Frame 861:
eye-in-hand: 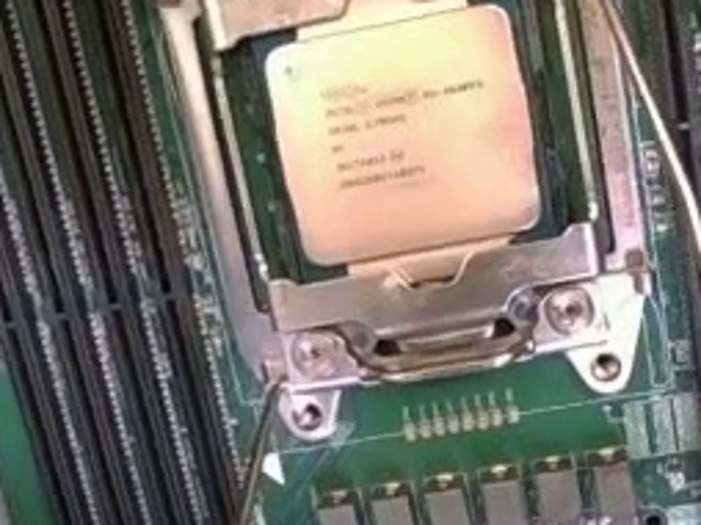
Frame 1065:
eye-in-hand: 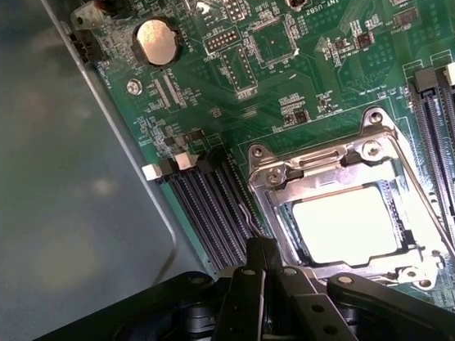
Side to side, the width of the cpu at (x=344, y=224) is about 4 cm.
